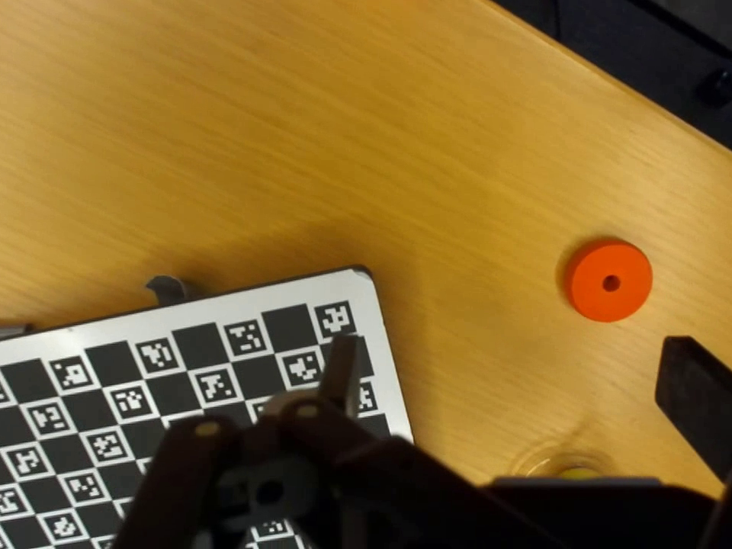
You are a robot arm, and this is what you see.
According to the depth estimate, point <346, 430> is 10.8 centimeters from the camera.
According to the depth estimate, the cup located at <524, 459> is 27.4 centimeters from the camera.
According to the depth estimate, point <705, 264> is 24.1 centimeters from the camera.
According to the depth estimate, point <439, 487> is 8.6 centimeters from the camera.
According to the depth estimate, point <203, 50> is 23.5 centimeters from the camera.
